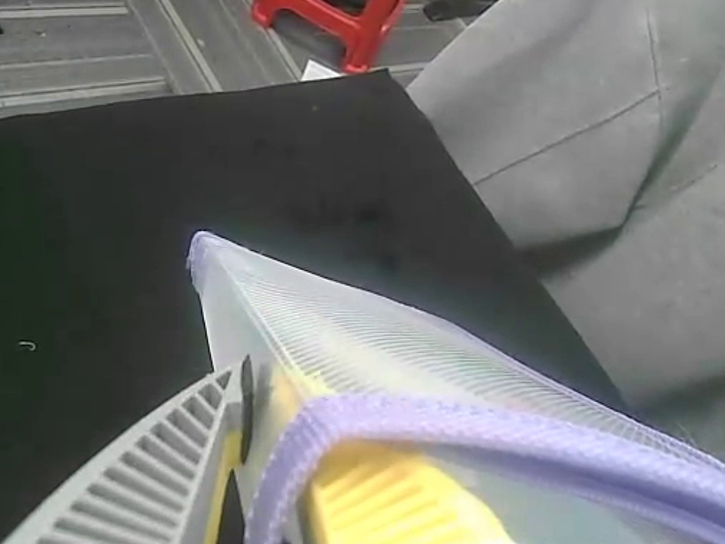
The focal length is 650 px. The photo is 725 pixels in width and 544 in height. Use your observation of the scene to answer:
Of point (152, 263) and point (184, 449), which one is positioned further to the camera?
point (152, 263)

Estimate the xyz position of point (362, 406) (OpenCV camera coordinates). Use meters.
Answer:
(0.000, 0.022, 0.107)

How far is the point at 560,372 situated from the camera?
47.6cm

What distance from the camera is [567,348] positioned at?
0.493 metres

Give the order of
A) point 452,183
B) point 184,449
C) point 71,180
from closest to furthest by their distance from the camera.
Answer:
1. point 184,449
2. point 71,180
3. point 452,183

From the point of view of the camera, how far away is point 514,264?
0.521 metres

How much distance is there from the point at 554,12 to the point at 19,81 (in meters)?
1.295

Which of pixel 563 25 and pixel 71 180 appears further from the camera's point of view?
pixel 563 25

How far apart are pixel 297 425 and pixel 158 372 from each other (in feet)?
0.889

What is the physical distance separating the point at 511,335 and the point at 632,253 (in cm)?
21.1

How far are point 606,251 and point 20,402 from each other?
52.8cm

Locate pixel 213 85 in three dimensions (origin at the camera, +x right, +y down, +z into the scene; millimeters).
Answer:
(-388, -485, 1680)

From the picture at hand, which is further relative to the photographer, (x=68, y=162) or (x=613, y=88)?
(x=613, y=88)

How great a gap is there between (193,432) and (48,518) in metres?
0.029

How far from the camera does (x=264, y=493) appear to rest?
105 mm

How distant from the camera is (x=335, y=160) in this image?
1.637 ft

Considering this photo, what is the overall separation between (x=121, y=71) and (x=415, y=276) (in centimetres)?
138.0

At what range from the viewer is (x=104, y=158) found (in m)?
0.424

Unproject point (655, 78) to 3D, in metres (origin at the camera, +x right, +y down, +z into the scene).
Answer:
(0.249, -0.165, 0.573)

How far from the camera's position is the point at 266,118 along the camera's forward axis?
0.499 metres

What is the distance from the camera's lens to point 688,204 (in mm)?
575

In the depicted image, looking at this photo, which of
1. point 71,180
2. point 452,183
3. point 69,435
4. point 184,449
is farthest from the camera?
point 452,183

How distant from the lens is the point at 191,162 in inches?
17.60
